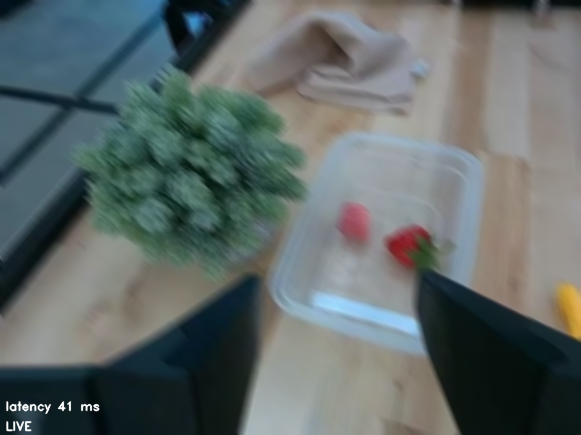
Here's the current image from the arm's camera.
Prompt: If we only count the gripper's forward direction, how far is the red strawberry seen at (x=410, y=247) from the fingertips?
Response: In the gripper's forward direction, the gap from the tips to the red strawberry seen at (x=410, y=247) measures 17.6 cm.

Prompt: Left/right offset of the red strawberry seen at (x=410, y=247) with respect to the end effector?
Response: Laterally, the red strawberry seen at (x=410, y=247) lies away from the gripper tips by 7.3 cm to the right.

